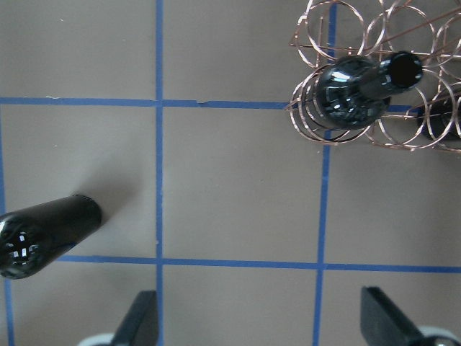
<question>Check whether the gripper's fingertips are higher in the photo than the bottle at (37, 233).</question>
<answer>no</answer>
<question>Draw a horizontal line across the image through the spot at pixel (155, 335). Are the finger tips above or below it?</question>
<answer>above</answer>
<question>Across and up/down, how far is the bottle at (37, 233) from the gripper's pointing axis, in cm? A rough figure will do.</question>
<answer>left by 22; down by 2</answer>
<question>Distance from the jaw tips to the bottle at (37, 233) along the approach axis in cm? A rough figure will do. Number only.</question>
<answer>19</answer>
